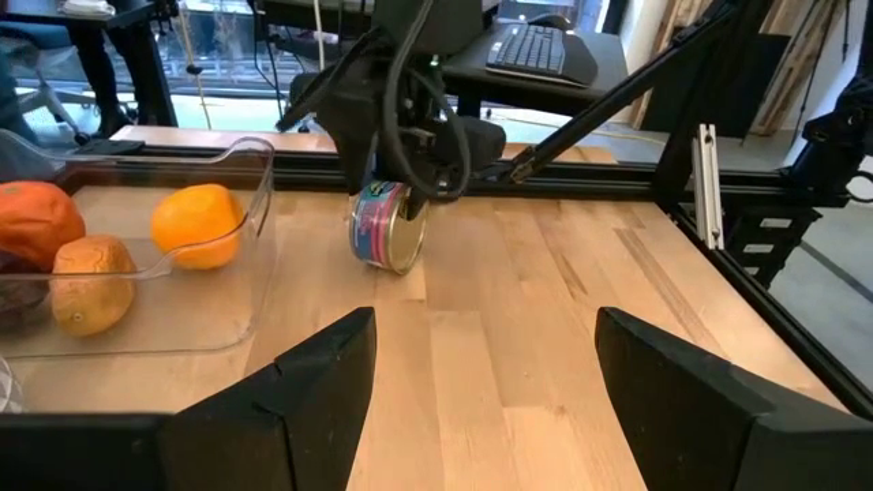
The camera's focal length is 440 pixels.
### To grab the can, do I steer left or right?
Left.

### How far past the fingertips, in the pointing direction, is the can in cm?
Approximately 25.8cm.

